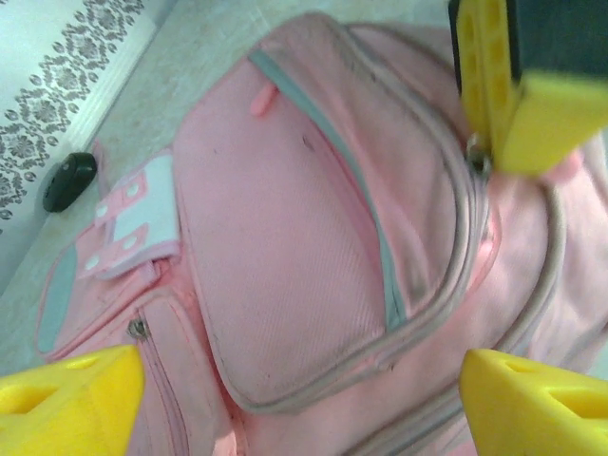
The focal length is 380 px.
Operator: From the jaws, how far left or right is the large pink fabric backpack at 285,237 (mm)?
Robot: 8 mm left
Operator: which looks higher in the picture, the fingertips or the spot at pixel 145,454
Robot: the fingertips
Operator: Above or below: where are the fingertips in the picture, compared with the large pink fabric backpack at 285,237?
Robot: below
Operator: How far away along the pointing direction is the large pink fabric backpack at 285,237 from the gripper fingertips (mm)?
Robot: roughly 102 mm
